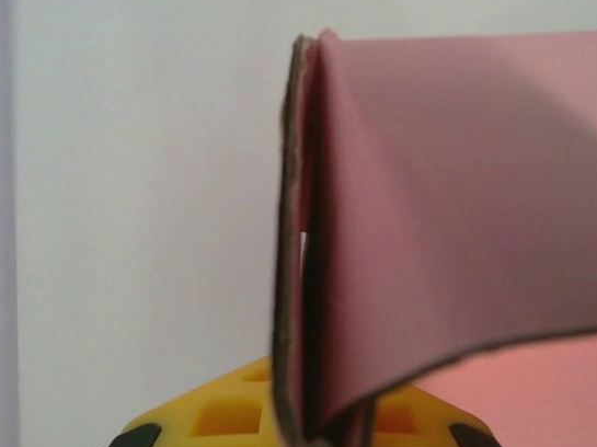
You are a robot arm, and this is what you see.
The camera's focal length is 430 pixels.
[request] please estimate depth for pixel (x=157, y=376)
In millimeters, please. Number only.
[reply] 350
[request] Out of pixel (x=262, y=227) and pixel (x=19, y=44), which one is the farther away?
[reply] pixel (x=19, y=44)
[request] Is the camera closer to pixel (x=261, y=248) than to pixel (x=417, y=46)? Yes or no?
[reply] no
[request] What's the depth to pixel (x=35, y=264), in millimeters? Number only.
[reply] 405
